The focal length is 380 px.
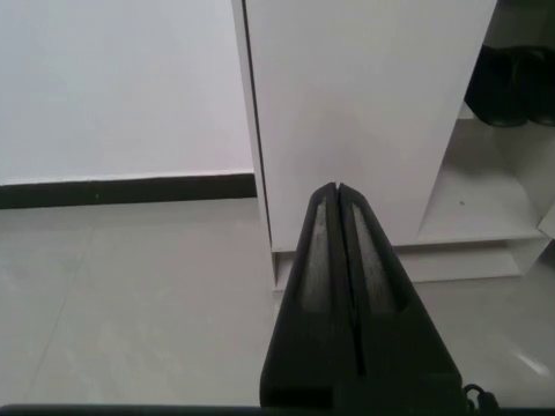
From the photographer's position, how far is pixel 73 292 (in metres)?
0.658

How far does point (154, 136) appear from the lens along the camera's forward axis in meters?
0.666

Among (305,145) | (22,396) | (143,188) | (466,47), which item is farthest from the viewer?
(143,188)

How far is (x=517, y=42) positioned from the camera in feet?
1.801

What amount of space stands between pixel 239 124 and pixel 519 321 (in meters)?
0.576

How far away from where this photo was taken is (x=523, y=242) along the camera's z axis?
0.619 m

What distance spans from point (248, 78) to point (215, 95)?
0.280 meters

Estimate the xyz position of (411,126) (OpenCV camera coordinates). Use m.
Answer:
(0.142, -0.087, 0.393)

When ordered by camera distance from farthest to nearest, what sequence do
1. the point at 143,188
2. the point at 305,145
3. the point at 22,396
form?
the point at 143,188 → the point at 22,396 → the point at 305,145

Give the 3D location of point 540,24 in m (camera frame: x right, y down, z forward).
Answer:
(0.392, -0.274, 0.530)

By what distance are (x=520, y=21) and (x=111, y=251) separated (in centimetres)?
77.0

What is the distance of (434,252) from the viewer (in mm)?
658

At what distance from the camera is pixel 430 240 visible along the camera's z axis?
1.811ft

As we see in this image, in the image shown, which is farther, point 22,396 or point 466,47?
point 22,396

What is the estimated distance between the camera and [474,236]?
1.821ft

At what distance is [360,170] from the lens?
1.430 ft

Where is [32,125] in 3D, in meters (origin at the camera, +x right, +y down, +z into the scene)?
(-0.404, -0.137, 0.649)

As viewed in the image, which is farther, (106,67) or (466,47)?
(106,67)

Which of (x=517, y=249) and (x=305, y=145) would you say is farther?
(x=517, y=249)

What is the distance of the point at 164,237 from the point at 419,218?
1.494 feet

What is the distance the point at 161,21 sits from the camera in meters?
0.534

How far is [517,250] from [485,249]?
0.174 ft

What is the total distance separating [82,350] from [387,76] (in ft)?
1.924
